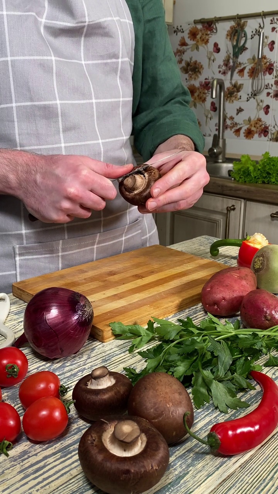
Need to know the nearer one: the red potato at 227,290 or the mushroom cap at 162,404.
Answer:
Closer: the mushroom cap
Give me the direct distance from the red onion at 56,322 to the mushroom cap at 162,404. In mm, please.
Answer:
Straight line: 178mm.
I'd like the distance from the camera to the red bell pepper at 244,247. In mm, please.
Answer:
Close to 1092mm.
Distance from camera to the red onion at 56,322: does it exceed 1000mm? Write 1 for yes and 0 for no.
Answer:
0
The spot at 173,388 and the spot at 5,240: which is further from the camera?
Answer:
Looks like the spot at 5,240.
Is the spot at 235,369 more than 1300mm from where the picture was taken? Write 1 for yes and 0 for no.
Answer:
0
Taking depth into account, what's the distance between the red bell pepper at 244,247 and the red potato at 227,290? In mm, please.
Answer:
188mm or so.
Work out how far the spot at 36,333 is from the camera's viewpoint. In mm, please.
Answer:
Close to 811mm.
